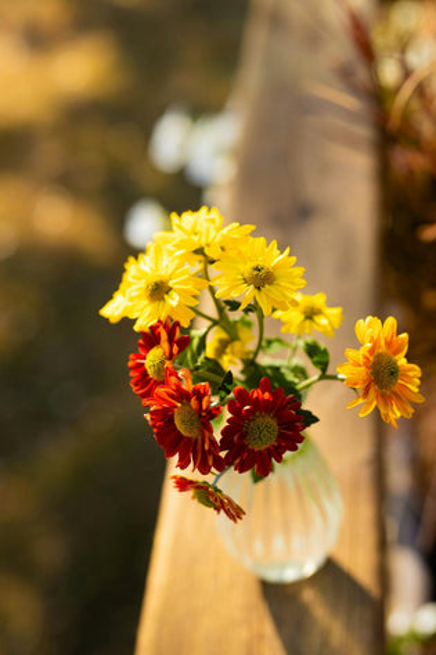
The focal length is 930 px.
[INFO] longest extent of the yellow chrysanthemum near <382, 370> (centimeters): 4.8
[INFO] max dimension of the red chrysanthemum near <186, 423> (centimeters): 4.6
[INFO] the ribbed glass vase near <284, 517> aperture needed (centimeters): 7.2
